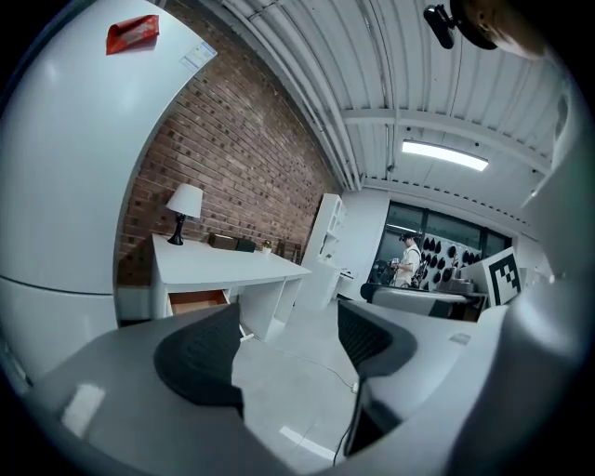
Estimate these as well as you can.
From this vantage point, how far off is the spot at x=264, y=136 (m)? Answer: 1.172 m or so.
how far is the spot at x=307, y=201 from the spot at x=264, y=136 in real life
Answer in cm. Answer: Around 116.1 cm.
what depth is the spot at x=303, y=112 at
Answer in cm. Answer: It's roughly 147.4 cm from the lens.
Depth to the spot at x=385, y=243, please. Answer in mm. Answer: About 3136 mm from the camera.
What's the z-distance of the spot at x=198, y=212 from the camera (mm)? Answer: Somewhere near 752 mm.
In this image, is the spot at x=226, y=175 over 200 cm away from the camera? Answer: no
